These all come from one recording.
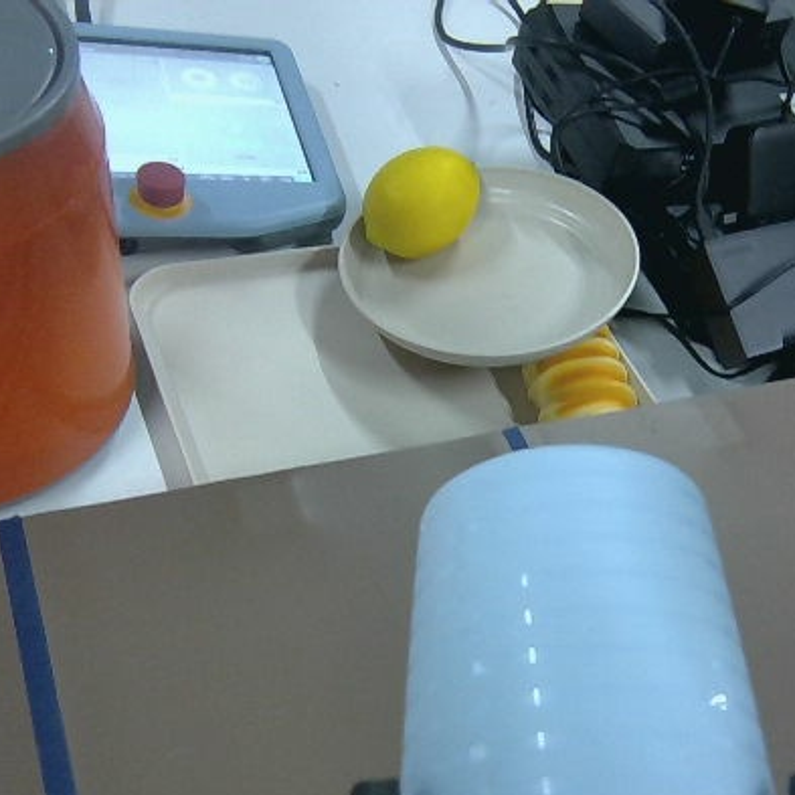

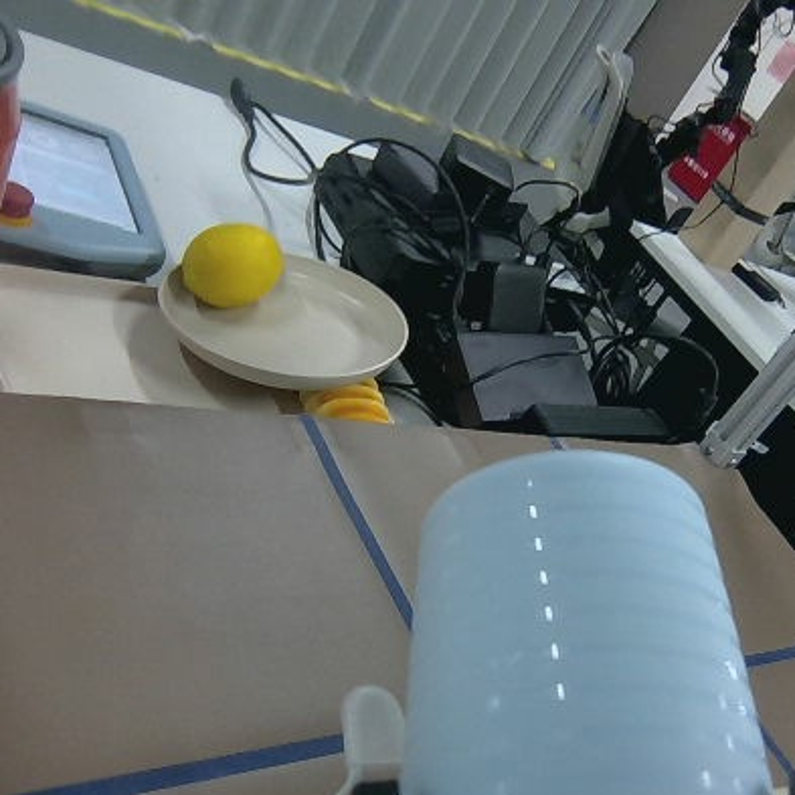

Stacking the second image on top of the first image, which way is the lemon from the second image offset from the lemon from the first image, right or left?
left
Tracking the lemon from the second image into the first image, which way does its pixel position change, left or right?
right
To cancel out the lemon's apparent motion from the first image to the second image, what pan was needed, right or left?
left
